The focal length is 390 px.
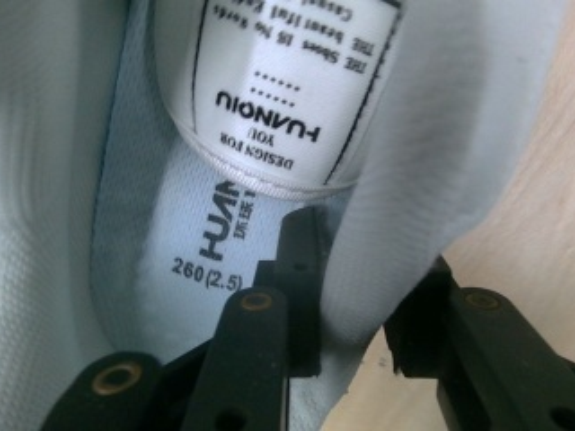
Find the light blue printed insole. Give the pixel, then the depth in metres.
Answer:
(187, 243), 0.142 metres

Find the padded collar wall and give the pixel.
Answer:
[394, 223]

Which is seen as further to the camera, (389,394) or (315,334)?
(389,394)

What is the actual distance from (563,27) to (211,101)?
4.55 inches

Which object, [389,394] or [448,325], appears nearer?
[448,325]

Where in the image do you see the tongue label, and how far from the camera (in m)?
(286, 88), 0.100 m

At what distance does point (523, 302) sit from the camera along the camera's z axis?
150 millimetres

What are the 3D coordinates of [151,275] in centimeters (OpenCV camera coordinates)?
(-5.1, 2.3, 15.0)

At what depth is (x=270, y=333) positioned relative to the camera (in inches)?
2.50

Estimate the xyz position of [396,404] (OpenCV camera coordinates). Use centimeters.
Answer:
(4.9, 8.4, 17.1)

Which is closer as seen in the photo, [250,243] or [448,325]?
[448,325]

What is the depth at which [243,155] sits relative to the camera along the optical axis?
4.41 inches

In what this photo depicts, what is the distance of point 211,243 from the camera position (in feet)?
0.462

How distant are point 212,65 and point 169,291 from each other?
0.285 feet

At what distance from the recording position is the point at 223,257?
143mm

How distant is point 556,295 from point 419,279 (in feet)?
0.356

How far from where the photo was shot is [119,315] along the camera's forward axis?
15.3cm

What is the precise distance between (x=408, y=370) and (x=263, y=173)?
0.064m

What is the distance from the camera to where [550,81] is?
0.126m

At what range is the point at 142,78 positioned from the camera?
0.393ft
